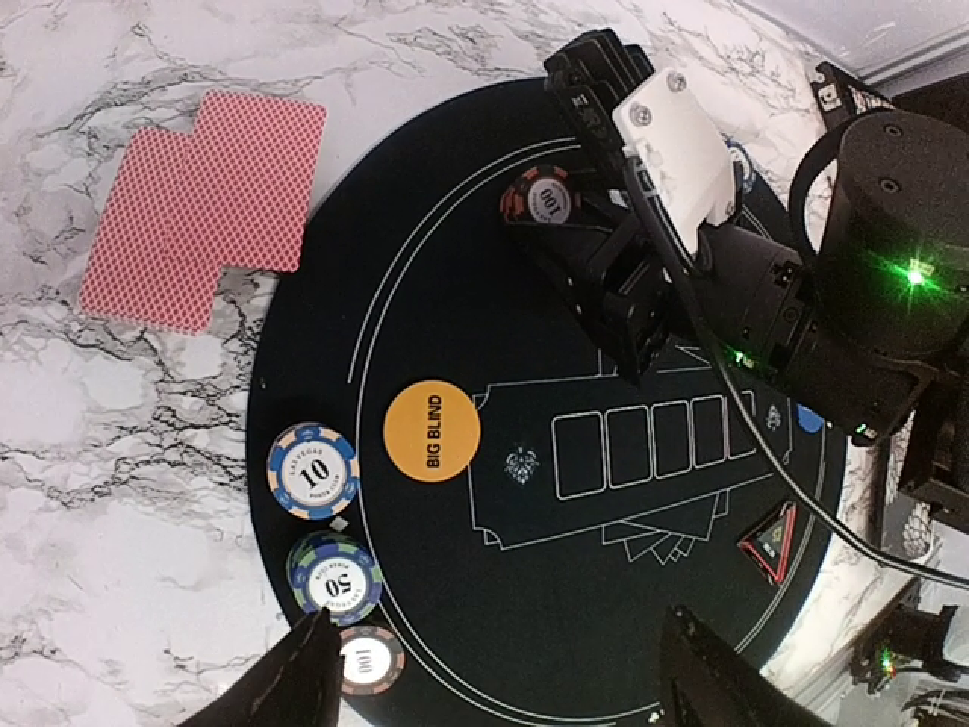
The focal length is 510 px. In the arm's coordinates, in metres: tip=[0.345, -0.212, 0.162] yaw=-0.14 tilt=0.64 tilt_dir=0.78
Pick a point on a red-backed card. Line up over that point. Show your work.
Red-backed card: pixel (137, 283)
Spot straight below the gripper: (366, 507)
Offset right in the image ≈ -0.108 m
Offset up in the image ≈ 0.100 m
Image right, in the arm's axes = (cos(yaw), sin(yaw)) = (cos(-0.14), sin(-0.14)) = (0.990, -0.140)
Image up, in the arm's axes = (-sin(yaw), cos(yaw)) = (0.140, 0.990)
Move = offset right × image right + offset up × image up = -0.108 × (0.990, -0.140) + 0.100 × (0.140, 0.990) = (-0.093, 0.114) m
Goal = tip + move = (0.345, -0.212) + (-0.093, 0.114) = (0.252, -0.098) m
Distance to move = √((-0.093)² + 0.114²) = 0.147 m
Lined up before moving (within 0.02 m)? 0.147 ≥ 0.02, so no
